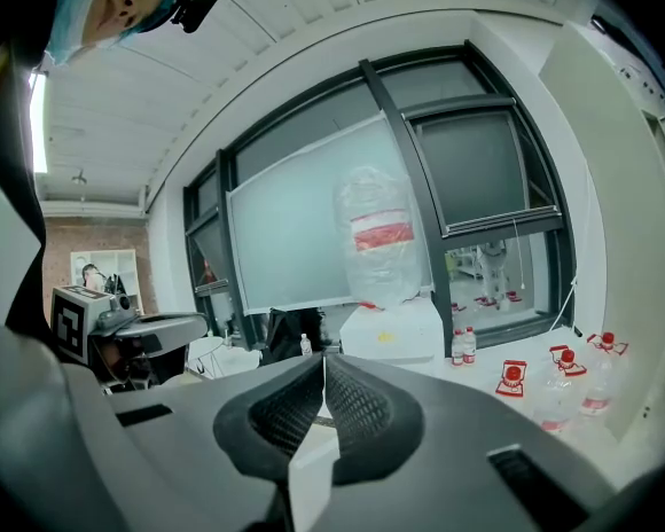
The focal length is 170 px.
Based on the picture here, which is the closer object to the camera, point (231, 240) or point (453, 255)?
point (453, 255)

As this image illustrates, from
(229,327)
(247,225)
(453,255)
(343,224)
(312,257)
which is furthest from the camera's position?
(229,327)

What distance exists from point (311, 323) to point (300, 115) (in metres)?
2.086

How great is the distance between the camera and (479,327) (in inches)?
41.84

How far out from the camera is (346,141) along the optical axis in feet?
4.120

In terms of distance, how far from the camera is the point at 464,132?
895 mm

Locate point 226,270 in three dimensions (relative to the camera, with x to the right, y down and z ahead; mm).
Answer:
(-1145, 41, 1687)

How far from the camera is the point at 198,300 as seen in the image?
210.0cm

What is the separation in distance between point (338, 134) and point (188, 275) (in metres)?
2.619

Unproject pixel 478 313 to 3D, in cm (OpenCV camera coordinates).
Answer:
(111.4, 35.5, 107.6)

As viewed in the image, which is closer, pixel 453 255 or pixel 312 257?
pixel 453 255

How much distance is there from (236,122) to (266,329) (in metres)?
2.365

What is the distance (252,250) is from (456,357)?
6.157 feet

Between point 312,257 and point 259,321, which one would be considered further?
point 259,321

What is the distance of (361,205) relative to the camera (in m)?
0.524

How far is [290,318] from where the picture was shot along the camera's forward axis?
1.339 metres

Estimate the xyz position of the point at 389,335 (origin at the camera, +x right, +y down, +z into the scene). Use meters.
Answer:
(0.181, 0.219, 0.514)

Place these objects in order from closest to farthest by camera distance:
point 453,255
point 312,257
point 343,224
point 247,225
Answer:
point 343,224, point 453,255, point 312,257, point 247,225

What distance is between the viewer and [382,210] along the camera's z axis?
1.672 feet

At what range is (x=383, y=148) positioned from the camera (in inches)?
45.31

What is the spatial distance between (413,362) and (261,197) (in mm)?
1759

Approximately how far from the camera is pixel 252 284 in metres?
1.691

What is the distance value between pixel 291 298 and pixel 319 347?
1.672ft
